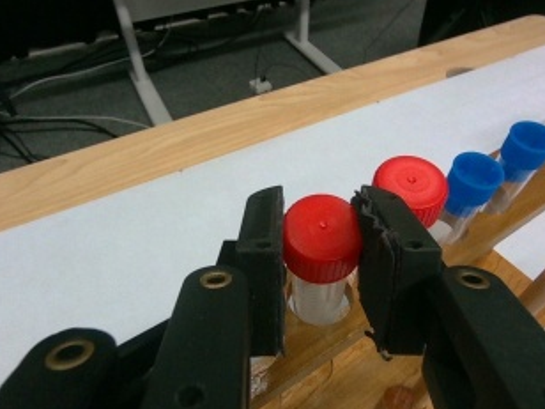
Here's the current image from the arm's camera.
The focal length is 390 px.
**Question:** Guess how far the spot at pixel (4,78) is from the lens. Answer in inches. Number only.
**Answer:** 64.5

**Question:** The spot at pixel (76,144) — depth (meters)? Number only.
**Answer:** 1.356

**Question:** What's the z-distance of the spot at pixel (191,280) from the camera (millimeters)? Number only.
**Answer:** 69

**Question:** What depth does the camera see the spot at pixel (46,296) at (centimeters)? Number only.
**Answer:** 23.3

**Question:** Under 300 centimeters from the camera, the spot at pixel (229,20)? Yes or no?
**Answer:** Yes.

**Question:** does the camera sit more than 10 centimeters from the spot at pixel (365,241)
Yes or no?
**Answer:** No.

